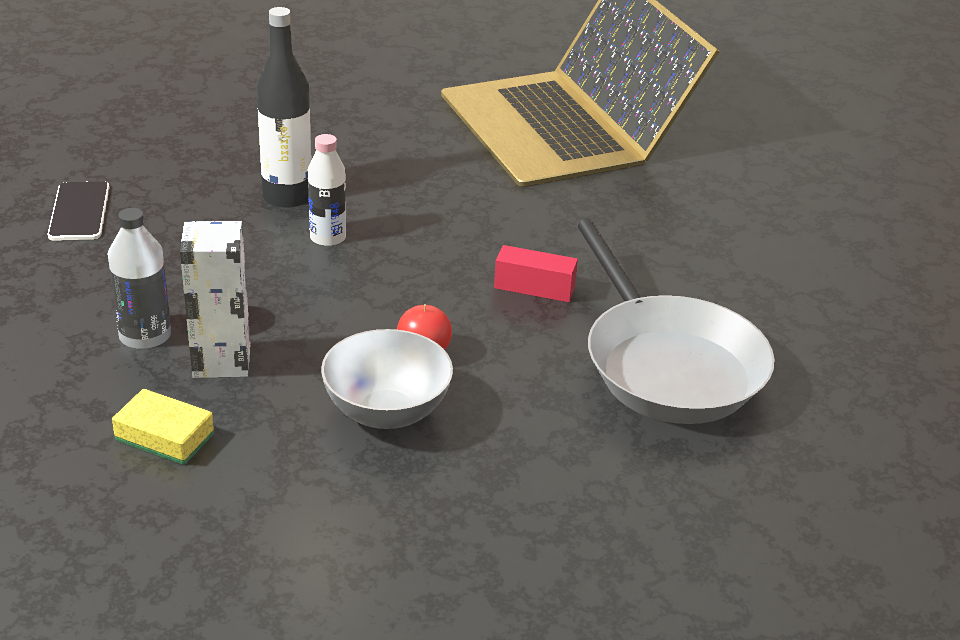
Input: Checking: how far is pixel [293, 569] from my camera right now, in metres?
Output: 1.53 m from the camera.
Input: From the camera, how far is the sponge seen at [163, 426], in metres?
Output: 1.66 m from the camera.
Input: Tell me: the laptop seen at [591, 96] or the block seen at [535, 273], which is nearer the camera?
Output: The block is nearer.
Input: Looking at this photo, is pixel [577, 471] or pixel [931, 23] farther from where the picture was taken?
Output: Pixel [931, 23] is the farther one.
Input: Say whether the bowl seen at [387, 377] is located less than 4 m from the camera that shot this. (Y/N)
Output: Y.
